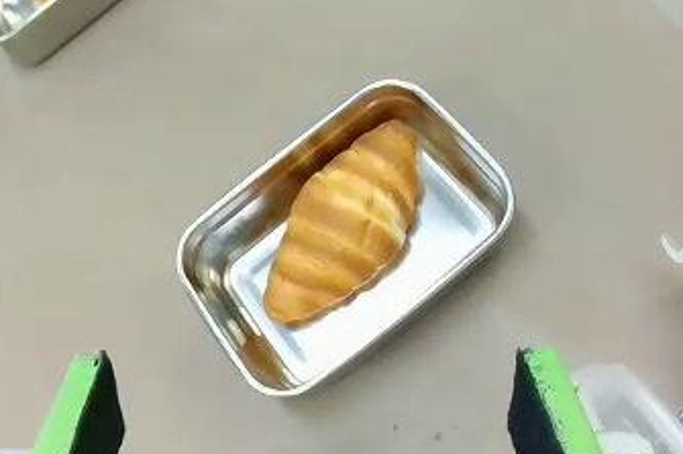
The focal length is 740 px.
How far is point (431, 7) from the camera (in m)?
0.523
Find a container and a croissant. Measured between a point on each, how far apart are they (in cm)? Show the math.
Container: pixel (229, 245), depth ≈ 47.5 cm
Croissant: pixel (355, 208), depth ≈ 43.0 cm
Gap across the image ≈ 8.1 cm
Depth gap = 47.5 − 43.0 = 4.5 cm
Straight-line distance = √(gap across the image² + depth gap²) = √(8.1² + 4.5²) = 9.3 cm
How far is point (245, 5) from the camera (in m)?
0.578
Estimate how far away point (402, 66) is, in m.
0.510
